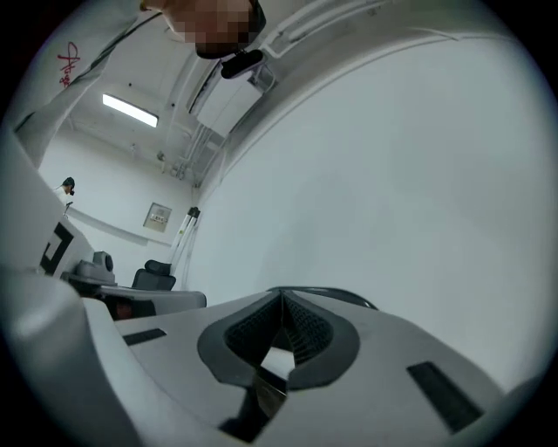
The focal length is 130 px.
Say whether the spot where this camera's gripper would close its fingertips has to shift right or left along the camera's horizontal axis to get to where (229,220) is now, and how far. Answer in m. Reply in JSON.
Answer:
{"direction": "left", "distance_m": 0.357}

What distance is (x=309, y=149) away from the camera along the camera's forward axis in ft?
1.739

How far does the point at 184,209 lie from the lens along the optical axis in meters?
2.549

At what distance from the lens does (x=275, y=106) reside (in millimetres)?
1277

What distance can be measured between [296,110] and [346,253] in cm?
100.2

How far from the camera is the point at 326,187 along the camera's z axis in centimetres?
40.5

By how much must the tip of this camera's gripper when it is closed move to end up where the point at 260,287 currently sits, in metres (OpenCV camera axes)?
(-0.076, 0.181, 0.354)

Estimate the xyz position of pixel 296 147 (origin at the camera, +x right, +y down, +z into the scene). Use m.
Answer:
(0.068, -0.384, 0.604)

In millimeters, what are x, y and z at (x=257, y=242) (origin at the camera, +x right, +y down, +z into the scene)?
(-107, 76, 563)

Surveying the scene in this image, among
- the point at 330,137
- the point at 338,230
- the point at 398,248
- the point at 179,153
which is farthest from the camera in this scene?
the point at 179,153

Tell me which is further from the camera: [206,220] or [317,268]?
[206,220]

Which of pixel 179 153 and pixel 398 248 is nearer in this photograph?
pixel 398 248

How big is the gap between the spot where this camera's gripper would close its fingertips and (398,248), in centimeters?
27.5

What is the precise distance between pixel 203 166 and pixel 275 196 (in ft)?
9.089

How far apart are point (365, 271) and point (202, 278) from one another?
114.5 cm

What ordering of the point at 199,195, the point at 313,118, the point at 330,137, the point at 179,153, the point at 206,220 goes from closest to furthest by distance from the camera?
the point at 330,137
the point at 313,118
the point at 206,220
the point at 179,153
the point at 199,195

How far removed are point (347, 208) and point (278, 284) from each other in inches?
12.30

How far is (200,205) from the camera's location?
2.123 metres

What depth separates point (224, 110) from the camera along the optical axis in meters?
1.284

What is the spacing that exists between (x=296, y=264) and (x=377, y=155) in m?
0.406

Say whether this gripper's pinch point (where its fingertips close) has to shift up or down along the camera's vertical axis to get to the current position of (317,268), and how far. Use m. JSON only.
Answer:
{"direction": "down", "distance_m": 0.064}

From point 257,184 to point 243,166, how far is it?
18.55 inches

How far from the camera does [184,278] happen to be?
1.556m

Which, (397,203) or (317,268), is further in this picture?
(317,268)

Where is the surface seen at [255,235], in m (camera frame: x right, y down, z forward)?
(-0.125, 0.049, 0.595)

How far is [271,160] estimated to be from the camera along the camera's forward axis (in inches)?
29.24

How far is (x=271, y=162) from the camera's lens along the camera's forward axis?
2.393 feet
